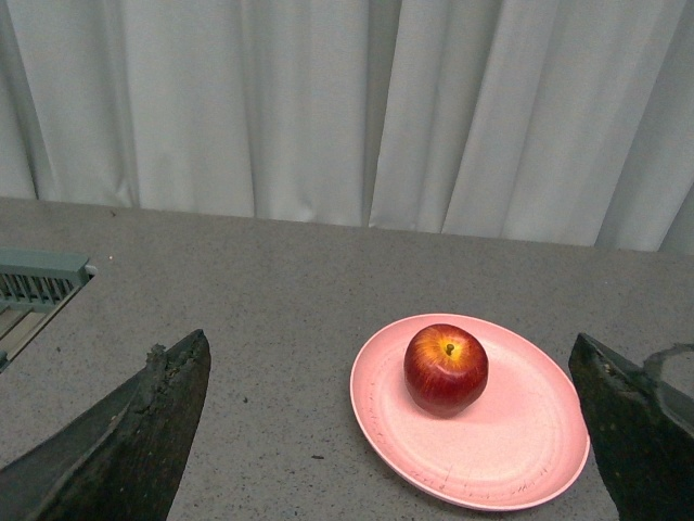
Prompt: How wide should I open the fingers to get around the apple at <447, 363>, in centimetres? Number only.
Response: 7.9

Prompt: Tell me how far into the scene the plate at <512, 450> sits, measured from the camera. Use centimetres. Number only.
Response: 39.4

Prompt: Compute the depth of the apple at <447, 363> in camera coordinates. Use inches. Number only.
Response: 15.4

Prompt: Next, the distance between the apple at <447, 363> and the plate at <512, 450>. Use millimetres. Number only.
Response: 102

